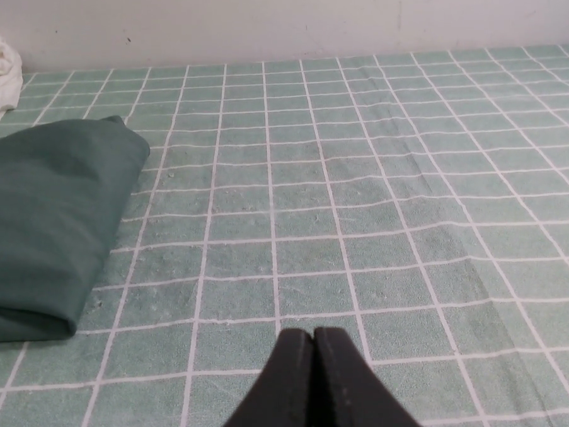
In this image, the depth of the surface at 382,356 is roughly 31.0 centimetres.
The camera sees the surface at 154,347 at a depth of 32.3 centimetres.
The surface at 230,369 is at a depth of 30.7 centimetres.
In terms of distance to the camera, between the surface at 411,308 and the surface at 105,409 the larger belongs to the surface at 411,308.
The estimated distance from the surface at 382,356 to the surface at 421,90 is 41.3 centimetres.
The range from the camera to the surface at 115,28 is 72.5 centimetres.
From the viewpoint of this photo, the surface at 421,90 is 64.6 centimetres away.
